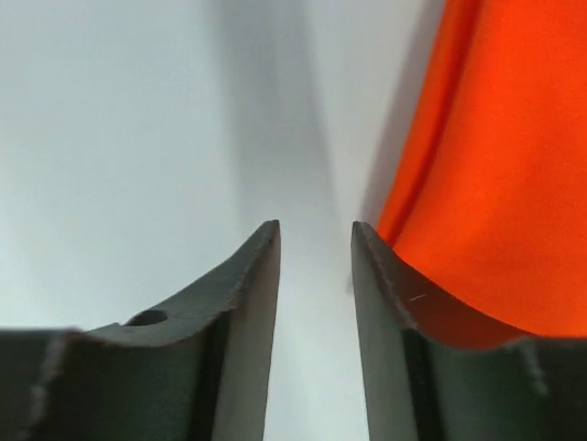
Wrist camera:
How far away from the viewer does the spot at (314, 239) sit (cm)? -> That's 20.5cm.
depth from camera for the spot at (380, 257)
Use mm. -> Maybe 111mm.
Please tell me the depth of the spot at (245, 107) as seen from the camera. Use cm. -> The depth is 19.1cm.
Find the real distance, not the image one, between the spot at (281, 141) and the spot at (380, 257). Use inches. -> Somewhere around 3.9in.
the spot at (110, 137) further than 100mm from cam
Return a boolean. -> true
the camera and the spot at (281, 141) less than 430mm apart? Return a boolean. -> true
